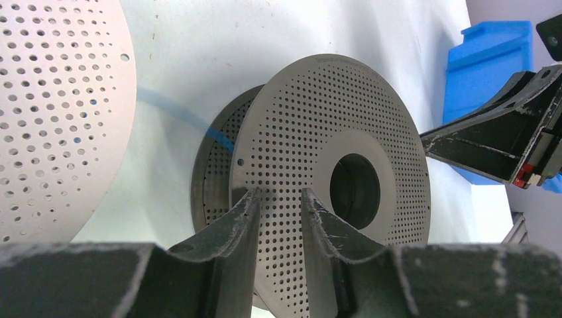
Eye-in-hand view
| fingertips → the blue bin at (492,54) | 44.0 cm |
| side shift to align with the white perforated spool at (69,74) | 8.1 cm to the left |
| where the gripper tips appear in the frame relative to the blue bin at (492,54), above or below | below |
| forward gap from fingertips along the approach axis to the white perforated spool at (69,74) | 1.4 cm |
